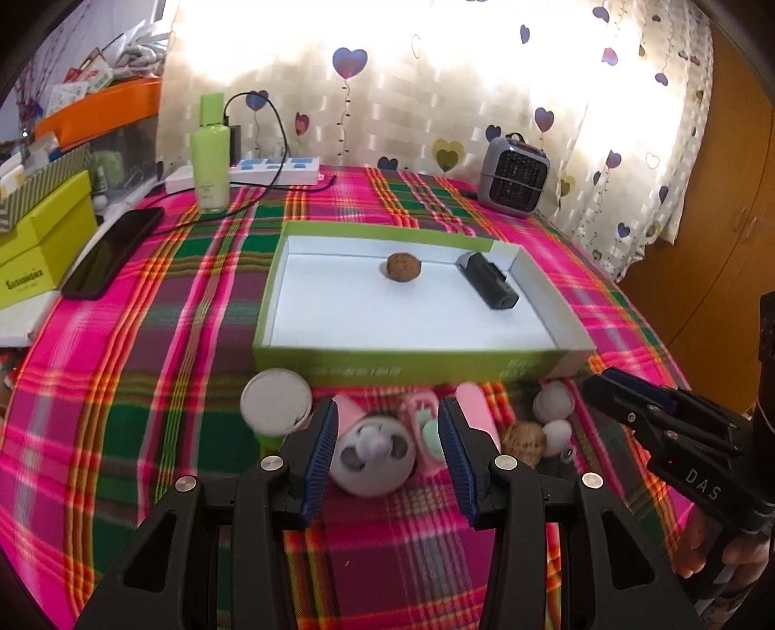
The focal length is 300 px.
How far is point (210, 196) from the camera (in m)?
0.285
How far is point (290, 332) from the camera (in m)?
0.195
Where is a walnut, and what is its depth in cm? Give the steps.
Position in the image: (403, 267)
Opposite edges: (401, 252), (401, 282)
Span in pixels = 282 - 252 = 30 px
Real span: about 2.6 cm
Depth = focal length * real span / span in pixels = 300 * 2.6 / 30 = 26.0 cm
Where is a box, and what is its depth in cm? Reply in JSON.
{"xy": [412, 370], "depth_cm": 16.9}
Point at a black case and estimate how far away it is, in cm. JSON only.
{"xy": [487, 286], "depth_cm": 25.6}
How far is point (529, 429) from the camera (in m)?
0.149
